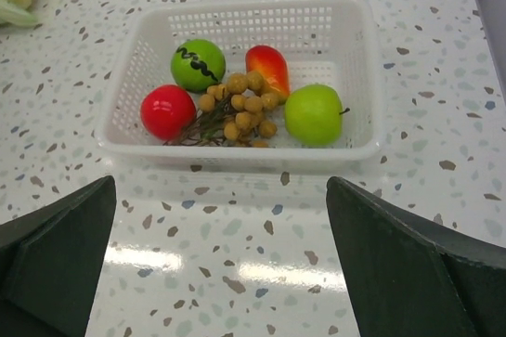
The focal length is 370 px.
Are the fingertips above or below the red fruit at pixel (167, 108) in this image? Below
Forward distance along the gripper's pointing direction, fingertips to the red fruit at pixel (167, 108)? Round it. 26 cm
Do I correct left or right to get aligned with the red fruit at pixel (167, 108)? Left
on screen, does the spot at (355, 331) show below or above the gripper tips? Below
